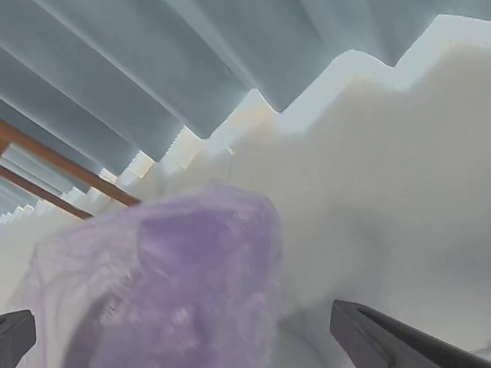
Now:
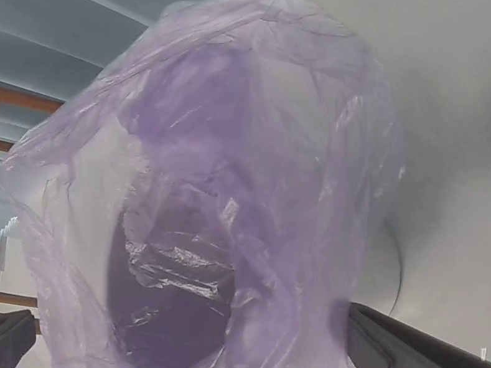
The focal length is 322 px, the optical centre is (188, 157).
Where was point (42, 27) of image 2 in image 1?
[71, 80]
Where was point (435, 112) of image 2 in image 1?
[404, 284]
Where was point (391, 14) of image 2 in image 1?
[391, 177]
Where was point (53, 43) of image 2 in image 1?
[77, 97]
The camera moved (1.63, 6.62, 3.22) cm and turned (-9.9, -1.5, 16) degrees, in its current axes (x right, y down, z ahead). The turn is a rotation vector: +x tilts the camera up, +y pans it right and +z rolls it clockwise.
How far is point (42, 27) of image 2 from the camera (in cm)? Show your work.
Match in image 1: (71, 80)
Lens distortion: too large to triangulate
Depth ≈ 62.0 cm
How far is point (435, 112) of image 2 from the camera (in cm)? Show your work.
Match in image 1: (404, 284)
Lens distortion: too large to triangulate
Depth ≈ 29.7 cm
